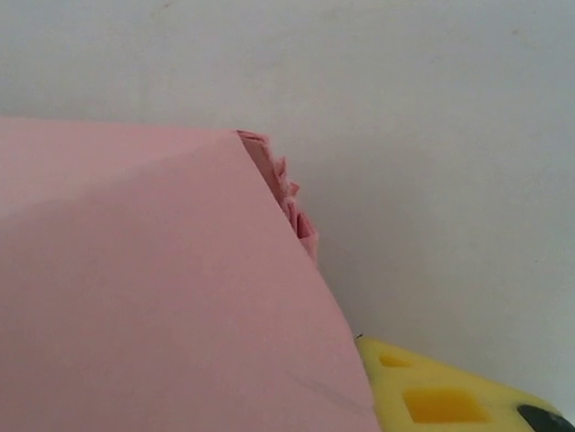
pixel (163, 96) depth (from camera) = 4.5 in
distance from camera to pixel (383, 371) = 2.9 in
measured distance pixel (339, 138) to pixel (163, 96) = 1.9 in
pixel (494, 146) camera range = 4.0 in
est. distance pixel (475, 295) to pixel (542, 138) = 1.6 in
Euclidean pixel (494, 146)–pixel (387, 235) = 1.3 in
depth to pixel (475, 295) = 4.1 in
